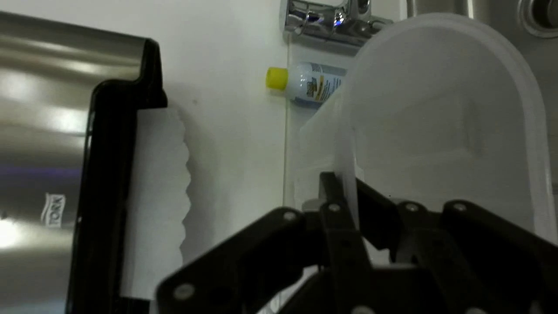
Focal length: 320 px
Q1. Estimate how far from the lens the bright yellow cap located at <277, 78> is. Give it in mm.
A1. 483 millimetres.

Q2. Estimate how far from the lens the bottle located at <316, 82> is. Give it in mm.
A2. 482 millimetres.

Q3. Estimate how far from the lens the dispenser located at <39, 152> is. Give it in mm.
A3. 231 millimetres.

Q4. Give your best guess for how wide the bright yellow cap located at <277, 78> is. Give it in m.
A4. It's about 0.032 metres across.

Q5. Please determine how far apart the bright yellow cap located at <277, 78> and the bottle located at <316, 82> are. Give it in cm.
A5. It's about 6.0 centimetres.

